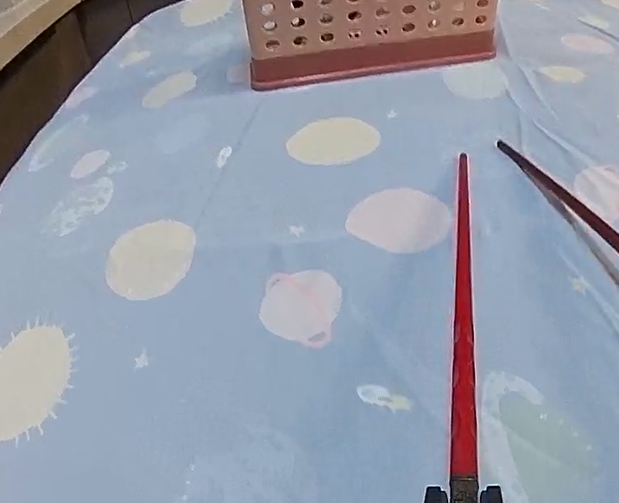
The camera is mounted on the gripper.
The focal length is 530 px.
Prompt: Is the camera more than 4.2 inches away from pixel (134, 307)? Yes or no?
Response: yes

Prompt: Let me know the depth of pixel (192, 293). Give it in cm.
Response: 23.4

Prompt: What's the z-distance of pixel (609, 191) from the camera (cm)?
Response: 24.2

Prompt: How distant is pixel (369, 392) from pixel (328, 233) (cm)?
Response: 8.7

